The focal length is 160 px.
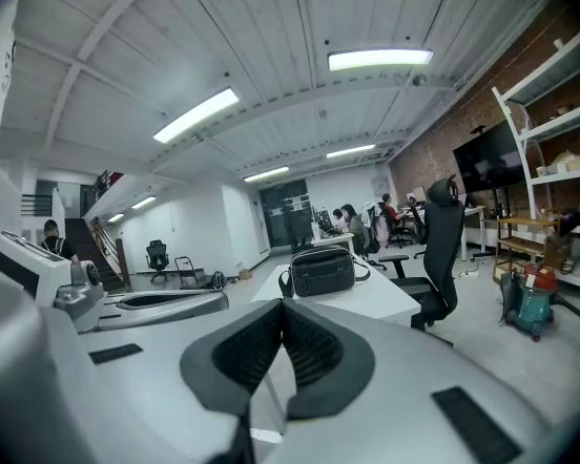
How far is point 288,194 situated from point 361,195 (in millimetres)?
2352

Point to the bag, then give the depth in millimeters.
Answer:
[324, 270], 595 millimeters

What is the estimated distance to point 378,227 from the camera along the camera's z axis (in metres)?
2.389

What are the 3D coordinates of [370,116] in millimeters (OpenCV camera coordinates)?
(1620, -2275, 2526)

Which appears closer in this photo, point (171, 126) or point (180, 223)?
point (171, 126)

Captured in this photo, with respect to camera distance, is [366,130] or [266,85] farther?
[366,130]

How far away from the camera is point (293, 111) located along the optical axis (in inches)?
87.42

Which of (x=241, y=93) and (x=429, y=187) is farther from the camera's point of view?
(x=429, y=187)

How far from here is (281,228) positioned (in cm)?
518.7

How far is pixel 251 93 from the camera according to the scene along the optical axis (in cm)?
164.3

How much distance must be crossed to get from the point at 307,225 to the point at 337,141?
2612mm

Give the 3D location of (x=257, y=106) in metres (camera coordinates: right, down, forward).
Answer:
(-0.456, -1.821, 1.899)

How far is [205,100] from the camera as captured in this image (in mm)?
1180

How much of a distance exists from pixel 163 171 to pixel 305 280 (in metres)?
4.036

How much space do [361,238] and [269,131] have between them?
2534mm

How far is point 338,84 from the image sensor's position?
1.651 meters

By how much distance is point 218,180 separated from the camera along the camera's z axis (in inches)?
137.55

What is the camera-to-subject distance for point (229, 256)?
3571 millimetres
